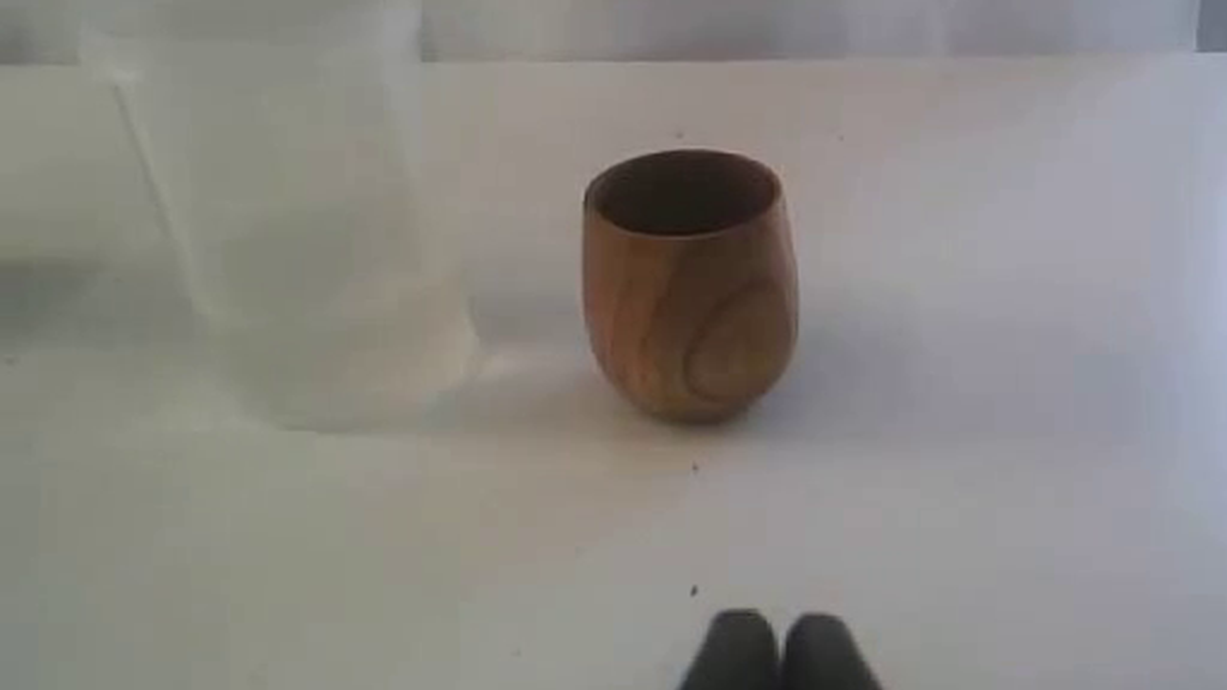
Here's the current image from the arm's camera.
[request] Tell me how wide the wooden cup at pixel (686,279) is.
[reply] 79 mm
